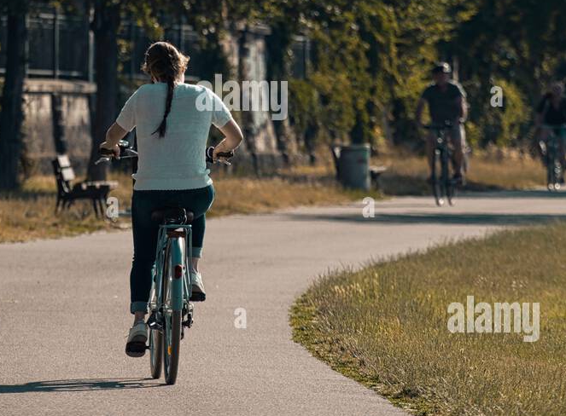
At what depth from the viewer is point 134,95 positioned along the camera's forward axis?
37.2 feet

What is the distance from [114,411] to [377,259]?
10297mm

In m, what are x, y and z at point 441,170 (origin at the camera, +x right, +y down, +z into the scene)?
(2.54, -0.61, 30.72)

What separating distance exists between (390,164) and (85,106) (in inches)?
415

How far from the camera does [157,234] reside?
11.3m

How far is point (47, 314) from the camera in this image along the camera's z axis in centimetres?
1455

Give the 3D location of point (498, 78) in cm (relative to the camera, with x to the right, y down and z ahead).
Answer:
(627, -379, 5577)

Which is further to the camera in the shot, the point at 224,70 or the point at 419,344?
the point at 224,70

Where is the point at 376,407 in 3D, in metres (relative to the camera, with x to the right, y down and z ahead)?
(0.50, 1.06, 10.22)

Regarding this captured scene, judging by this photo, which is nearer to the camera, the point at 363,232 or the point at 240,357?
the point at 240,357

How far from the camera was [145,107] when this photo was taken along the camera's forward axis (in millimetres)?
11120

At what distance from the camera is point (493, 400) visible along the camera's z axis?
10267 millimetres

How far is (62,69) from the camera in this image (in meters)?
36.7

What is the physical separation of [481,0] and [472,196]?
15.9m

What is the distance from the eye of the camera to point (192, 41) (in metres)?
41.7

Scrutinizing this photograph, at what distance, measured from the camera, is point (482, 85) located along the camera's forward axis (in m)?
54.5

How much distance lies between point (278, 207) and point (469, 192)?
8.58 metres

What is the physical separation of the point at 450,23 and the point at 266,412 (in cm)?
4136

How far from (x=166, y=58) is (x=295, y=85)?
114 feet

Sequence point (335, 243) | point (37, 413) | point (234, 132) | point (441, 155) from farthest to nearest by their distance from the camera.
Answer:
point (441, 155), point (335, 243), point (234, 132), point (37, 413)

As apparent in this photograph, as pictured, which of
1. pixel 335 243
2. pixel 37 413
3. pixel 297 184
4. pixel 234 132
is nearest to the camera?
pixel 37 413

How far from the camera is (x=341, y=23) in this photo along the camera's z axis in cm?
3749

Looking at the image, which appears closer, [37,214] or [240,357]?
[240,357]
